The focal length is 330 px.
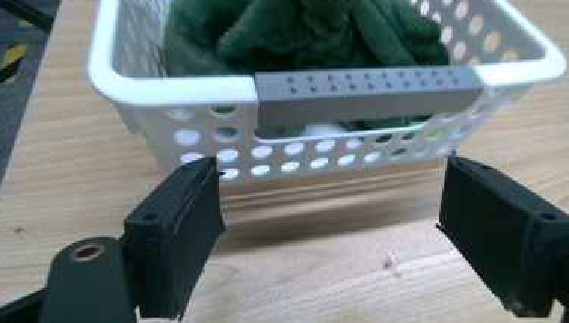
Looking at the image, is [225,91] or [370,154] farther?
[370,154]

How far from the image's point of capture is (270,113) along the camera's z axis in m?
0.10

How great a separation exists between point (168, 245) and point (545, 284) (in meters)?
0.08

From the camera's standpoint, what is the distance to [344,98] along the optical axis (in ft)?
0.34

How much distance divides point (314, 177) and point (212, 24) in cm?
9.1

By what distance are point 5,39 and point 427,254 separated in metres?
1.43

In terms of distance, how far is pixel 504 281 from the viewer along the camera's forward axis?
0.242 feet

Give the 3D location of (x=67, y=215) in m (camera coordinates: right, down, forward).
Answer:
(-0.097, 0.024, 0.150)

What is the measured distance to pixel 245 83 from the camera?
3.92 inches

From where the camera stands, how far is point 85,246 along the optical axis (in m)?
0.07

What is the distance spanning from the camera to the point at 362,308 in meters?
0.14

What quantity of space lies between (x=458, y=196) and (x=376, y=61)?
10.2 centimetres

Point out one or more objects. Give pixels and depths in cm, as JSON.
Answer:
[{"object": "white basket", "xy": [165, 97], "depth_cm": 9.7}, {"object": "crumpled green cloth", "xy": [310, 23], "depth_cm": 15.3}]

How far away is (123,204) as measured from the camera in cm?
15.5

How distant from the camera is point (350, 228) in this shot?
0.16m

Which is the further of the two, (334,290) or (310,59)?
(310,59)

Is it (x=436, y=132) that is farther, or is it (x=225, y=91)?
(x=436, y=132)

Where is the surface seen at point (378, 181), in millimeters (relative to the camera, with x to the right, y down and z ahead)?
(50, 11, 174)
